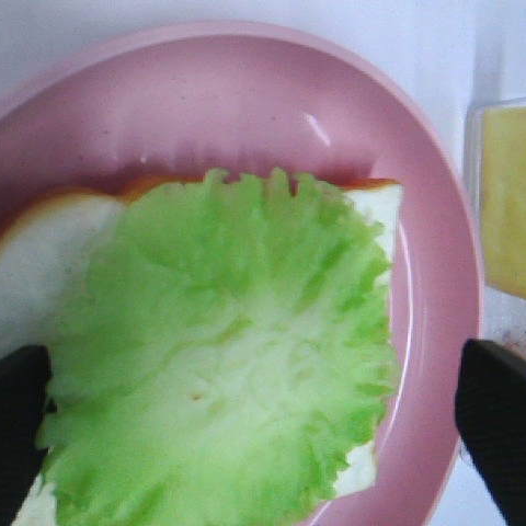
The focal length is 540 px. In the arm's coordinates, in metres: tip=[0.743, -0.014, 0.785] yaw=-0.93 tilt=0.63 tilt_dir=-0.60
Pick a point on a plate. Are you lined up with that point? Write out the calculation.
Plate: pixel (235, 88)
Going straight down, the gripper lands at: (200, 347)
Offset right in the picture ≈ 0.020 m
Offset up in the picture ≈ 0.067 m
Picture right, in the arm's axes = (cos(yaw), sin(yaw)) = (cos(-0.93), sin(-0.93)) = (0.598, -0.802)
Picture up, in the arm's axes = (-sin(yaw), cos(yaw)) = (0.802, 0.598)
Move = offset right × picture right + offset up × picture up = 0.020 × (0.598, -0.802) + 0.067 × (0.802, 0.598) = (0.066, 0.024) m
Goal = tip + move = (0.743, -0.014) + (0.066, 0.024) = (0.809, 0.010) m
Distance to move = √(0.066² + 0.024²) = 0.070 m
Lined up (within 0.02 m)? 0.070 ≥ 0.02, so no
